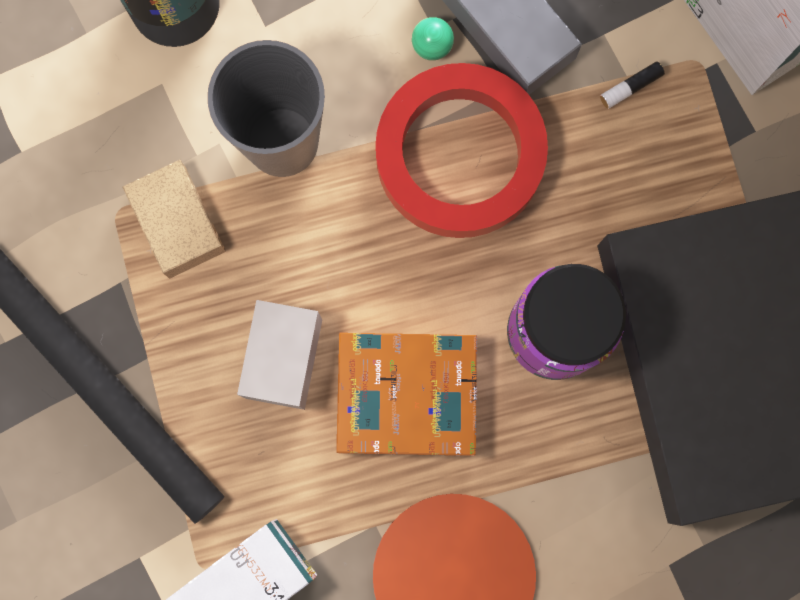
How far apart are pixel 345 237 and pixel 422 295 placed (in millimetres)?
63

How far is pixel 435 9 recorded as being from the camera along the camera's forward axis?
0.847 m

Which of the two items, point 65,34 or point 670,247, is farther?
point 65,34

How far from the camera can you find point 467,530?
79.7 centimetres

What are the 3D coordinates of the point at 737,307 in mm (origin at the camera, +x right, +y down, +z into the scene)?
(206, 5, 778)

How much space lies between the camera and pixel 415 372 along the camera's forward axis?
0.787 meters

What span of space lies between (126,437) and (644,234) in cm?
34.3

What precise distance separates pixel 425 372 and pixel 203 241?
16.2 cm

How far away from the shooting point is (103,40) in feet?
2.770

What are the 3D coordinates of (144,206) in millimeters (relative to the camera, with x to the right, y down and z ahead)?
(-161, -59, 804)

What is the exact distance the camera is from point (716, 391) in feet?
2.529

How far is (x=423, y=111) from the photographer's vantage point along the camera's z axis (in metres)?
0.837

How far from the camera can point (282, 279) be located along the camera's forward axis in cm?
82.2

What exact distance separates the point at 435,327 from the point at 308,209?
113 millimetres

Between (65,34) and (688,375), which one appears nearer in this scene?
(688,375)

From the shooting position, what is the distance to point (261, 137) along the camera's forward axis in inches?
32.70
